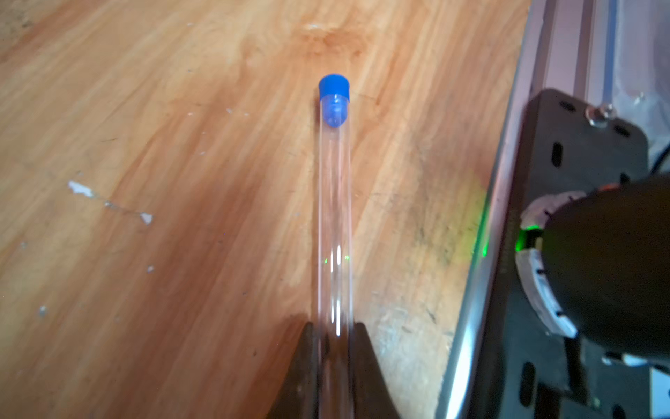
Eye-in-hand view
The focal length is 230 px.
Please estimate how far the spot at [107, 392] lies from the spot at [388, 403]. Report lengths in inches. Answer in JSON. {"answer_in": 4.1}
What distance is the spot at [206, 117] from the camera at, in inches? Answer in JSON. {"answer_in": 4.8}
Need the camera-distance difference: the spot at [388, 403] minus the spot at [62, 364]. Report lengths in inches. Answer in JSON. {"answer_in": -1.1}
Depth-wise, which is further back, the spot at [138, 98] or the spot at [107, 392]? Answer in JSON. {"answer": "spot at [138, 98]"}
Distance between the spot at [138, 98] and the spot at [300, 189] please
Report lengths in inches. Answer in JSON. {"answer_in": 3.8}
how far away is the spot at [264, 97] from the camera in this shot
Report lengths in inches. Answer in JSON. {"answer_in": 5.1}
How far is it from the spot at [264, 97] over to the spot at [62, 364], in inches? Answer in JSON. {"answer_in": 5.3}
